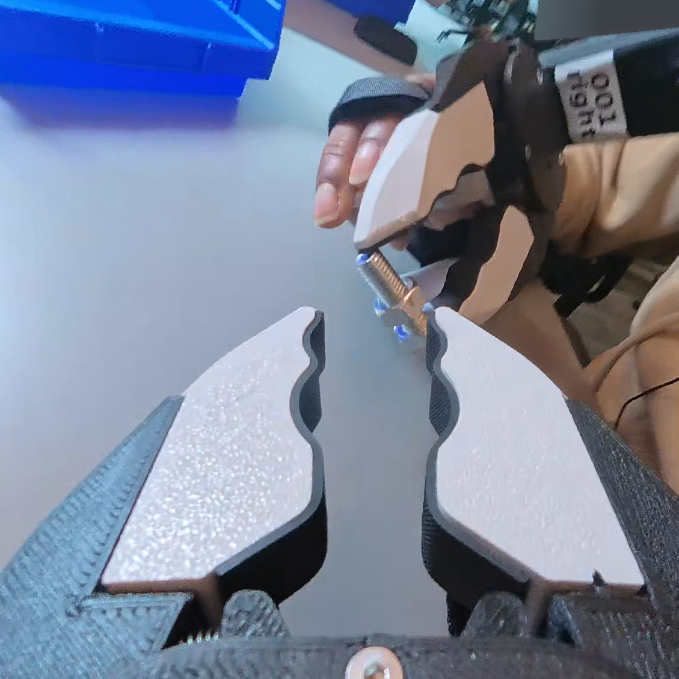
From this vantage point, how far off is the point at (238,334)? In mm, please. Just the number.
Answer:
245
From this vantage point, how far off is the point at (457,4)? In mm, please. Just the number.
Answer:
4817
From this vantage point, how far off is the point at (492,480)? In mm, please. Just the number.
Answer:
75
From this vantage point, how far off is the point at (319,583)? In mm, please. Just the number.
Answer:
176
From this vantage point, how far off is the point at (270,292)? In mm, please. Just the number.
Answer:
276
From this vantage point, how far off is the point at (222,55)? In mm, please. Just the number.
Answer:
369
